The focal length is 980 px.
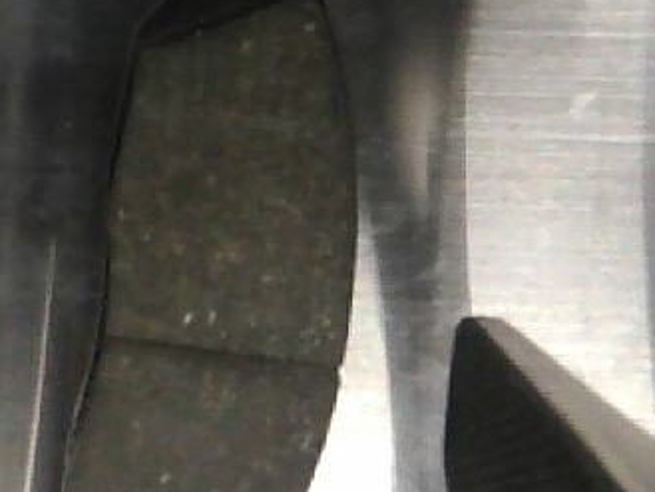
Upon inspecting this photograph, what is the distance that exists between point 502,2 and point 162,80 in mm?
53

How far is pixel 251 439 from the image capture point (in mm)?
141

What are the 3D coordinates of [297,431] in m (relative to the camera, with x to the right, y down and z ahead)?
(-0.004, 0.026, 0.141)

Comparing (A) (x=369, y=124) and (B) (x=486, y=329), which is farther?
(A) (x=369, y=124)

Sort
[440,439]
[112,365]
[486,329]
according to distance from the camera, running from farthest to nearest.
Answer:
[440,439]
[112,365]
[486,329]

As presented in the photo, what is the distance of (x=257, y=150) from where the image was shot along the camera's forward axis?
129 mm

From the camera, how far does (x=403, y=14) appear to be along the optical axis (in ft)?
0.476

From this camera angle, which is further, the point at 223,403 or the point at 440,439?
the point at 440,439

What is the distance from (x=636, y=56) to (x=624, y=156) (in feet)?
0.050

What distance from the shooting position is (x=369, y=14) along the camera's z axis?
14.5cm

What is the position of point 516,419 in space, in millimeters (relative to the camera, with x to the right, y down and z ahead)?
(18, 17, 101)

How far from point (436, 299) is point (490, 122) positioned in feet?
0.099

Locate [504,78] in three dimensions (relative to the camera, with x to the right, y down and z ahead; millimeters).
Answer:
(27, -25, 150)

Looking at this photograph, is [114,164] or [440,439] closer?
[114,164]

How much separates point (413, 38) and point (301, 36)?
0.028 m

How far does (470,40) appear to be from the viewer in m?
0.147

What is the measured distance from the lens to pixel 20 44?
0.142 metres

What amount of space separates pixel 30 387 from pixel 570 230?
0.298 ft

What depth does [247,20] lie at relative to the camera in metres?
0.123

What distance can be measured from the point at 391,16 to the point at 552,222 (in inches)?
1.64

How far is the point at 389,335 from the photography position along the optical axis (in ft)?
0.537

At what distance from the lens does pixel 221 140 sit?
0.128 m

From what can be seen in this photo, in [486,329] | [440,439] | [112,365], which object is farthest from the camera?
[440,439]
